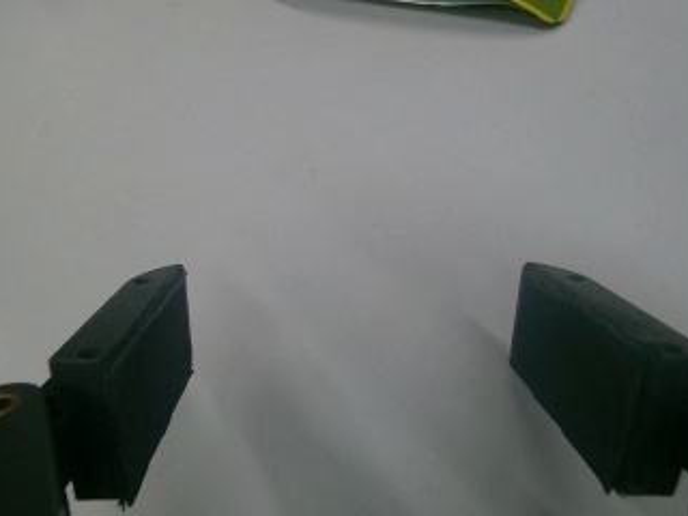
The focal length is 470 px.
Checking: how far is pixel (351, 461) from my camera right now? Around 0.104 meters.
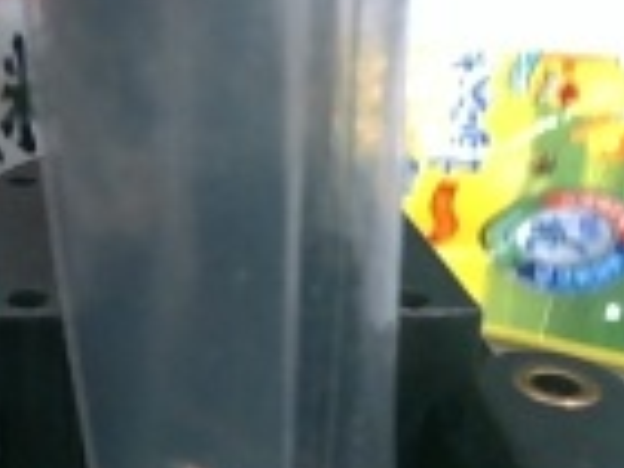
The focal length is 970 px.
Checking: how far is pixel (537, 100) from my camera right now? Around 0.332 meters.
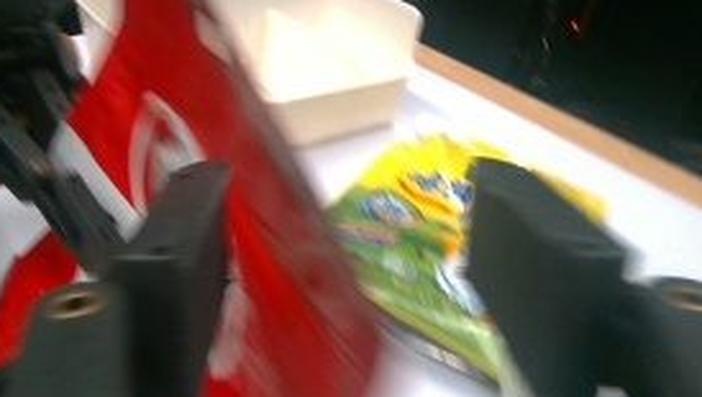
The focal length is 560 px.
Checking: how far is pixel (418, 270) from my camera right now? Around 0.292 meters.
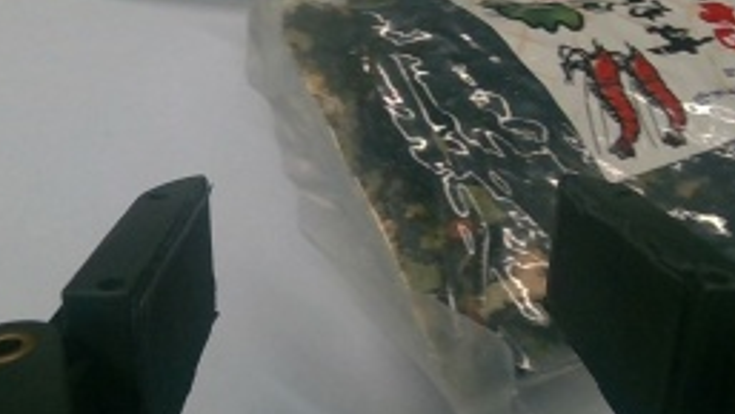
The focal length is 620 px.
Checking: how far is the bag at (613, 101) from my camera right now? Around 0.175 meters.
